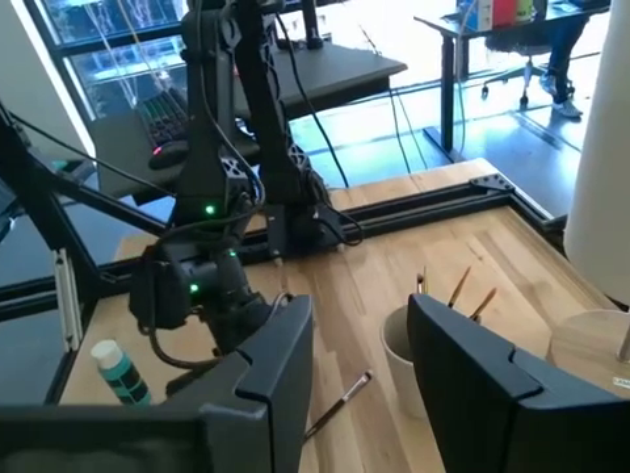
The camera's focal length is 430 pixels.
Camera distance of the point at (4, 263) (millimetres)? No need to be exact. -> 2457 millimetres.
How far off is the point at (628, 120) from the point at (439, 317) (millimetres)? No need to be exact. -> 268 millimetres.
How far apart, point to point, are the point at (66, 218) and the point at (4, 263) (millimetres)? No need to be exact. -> 2318 millimetres.
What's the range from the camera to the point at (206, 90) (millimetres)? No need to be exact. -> 431 millimetres.
